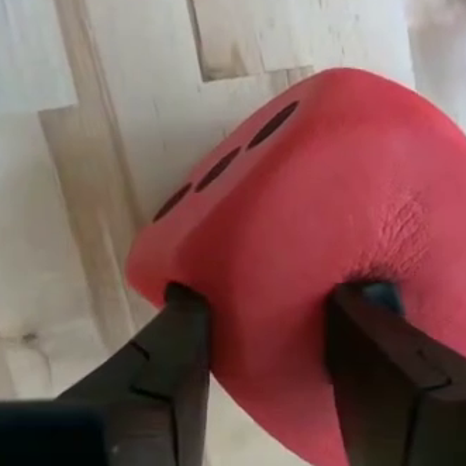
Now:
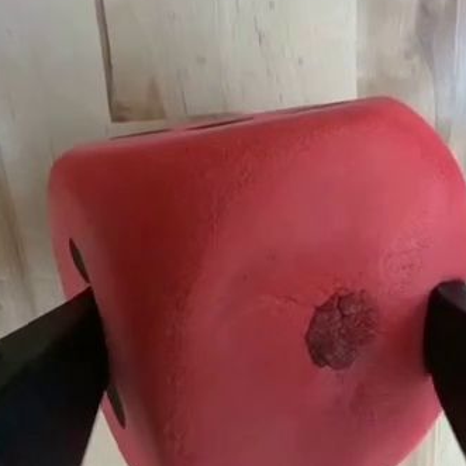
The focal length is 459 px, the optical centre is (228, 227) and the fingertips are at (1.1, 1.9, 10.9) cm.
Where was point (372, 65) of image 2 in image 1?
[419, 14]
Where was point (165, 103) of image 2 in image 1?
[246, 62]
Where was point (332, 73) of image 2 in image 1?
[385, 26]
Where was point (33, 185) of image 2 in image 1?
[143, 141]
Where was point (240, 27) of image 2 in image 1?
out of view
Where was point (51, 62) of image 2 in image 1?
[151, 34]
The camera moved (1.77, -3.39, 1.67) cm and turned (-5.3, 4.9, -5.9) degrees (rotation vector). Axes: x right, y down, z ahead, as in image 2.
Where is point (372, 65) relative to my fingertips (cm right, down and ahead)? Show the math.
Same point in image 1: (419, 14)
Lens distortion: small
With the camera's turn undone = (419, 14) rotated by (5.3, -4.9, 5.9) degrees = (405, -12)
Shift in y = -12 - 65 = -77 px
Pixels from centre = -12 - 227 = -239 px
Depth = (focal length * move down - pixels from centre * move ahead) / shift = (459 * (-3.39) - (-239) * 1.67) / (-77) = (-1556.01 - (-399.13)) / (-77) = -1156.88 / (-77) = 15.0 cm
Right of the camera = (x - centre x) * depth / focal length = (372 - 228) * 15.0 / 459 = 4.7 cm
Down from the camera = (y - centre y) * depth / focal length = (65 - 227) * 15.0 / 459 = -5.3 cm
From the fingertips = (right, down, depth) - fingertips = (4.7, -5.3, 15.0) - (1.1, 1.9, 10.9) = (3.6, -7.2, 4.1) cm
Is that point where the fingertips would close? no
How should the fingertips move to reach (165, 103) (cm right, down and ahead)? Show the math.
Same point in image 1: (246, 62)
Lens distortion: small
With the camera's turn undone = (246, 62) rotated by (5.3, -4.9, 5.9) degrees = (226, 13)
Shift in y = 13 - 103 = -90 px
Pixels from centre = 13 - 227 = -214 px
Depth = (focal length * move down - pixels from centre * move ahead) / shift = (459 * (-3.39) - (-214) * 1.67) / (-90) = (-1556.01 - (-357.38)) / (-90) = -1198.63 / (-90) = 13.3 cm
Right of the camera = (x - centre x) * depth / focal length = (165 - 228) * 13.3 / 459 = -1.8 cm
Down from the camera = (y - centre y) * depth / focal length = (103 - 227) * 13.3 / 459 = -3.6 cm
From the fingertips = (right, down, depth) - fingertips = (-1.8, -3.6, 13.3) - (1.1, 1.9, 10.9) = (-2.9, -5.5, 2.4) cm
Is that point where the fingertips would close? no
